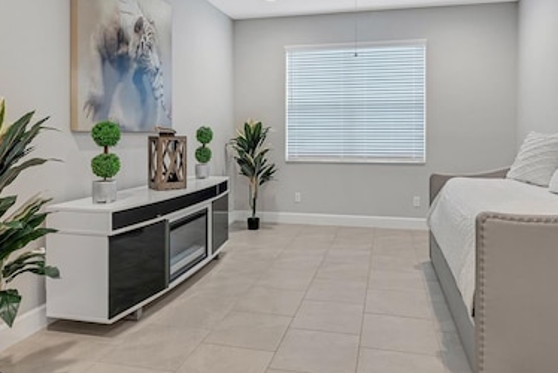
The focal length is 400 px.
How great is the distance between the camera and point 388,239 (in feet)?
14.1

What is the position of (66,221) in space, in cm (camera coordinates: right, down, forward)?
(-117, 18, 242)

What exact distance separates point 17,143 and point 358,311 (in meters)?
2.04

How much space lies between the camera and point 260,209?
17.2ft

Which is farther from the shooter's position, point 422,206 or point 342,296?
point 422,206

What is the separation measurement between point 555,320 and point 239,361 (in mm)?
1423

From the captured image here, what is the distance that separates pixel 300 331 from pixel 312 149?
9.66 ft

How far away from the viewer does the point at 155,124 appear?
11.3 ft

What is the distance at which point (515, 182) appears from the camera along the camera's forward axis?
2.96 metres

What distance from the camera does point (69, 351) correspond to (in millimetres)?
2320

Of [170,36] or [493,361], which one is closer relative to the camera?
[493,361]

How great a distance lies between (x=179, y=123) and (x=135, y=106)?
0.77m

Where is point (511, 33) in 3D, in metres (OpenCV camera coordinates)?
(2.60, -1.71, 4.10)

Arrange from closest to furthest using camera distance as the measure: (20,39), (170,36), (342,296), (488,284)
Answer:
(488,284) < (20,39) < (342,296) < (170,36)

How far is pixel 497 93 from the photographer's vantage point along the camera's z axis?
4257 mm

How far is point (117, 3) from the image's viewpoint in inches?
114

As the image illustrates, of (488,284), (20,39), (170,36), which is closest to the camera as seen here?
(488,284)

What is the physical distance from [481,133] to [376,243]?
178 cm

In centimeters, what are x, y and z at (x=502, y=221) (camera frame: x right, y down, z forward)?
(90, 14, 157)

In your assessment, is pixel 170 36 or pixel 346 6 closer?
pixel 170 36

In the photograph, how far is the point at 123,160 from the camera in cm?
319

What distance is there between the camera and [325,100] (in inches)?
193

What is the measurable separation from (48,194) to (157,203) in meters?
0.60
